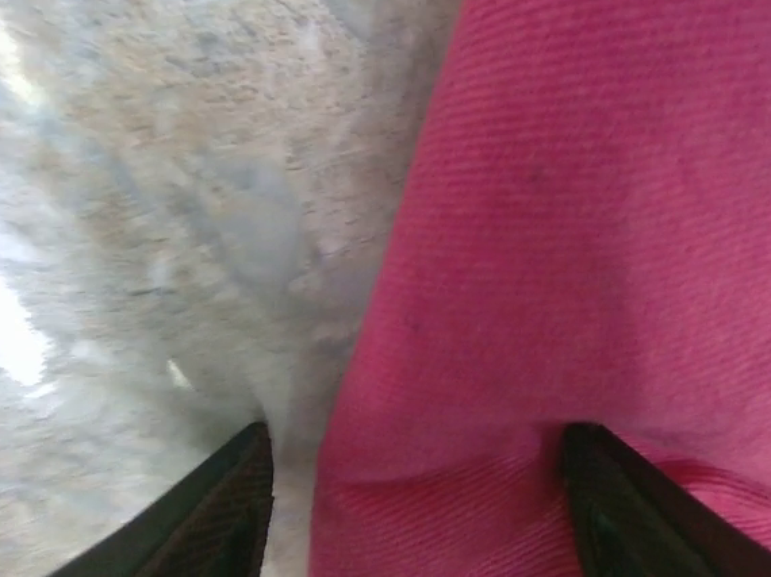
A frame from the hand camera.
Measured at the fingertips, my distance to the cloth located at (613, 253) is 48mm.
